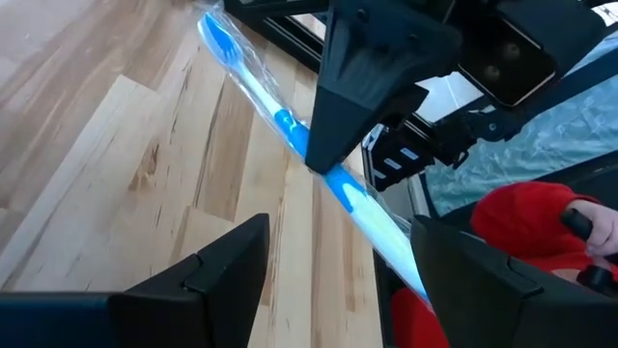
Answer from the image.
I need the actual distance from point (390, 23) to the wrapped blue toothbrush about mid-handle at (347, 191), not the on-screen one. 7.5cm
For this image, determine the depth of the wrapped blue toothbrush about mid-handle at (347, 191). 14.5cm
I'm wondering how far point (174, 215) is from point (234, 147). 9.9cm
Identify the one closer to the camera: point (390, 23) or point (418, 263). Point (418, 263)
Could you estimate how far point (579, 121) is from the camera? 171.9cm
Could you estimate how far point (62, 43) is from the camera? 25.2cm
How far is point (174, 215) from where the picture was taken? 24.5cm
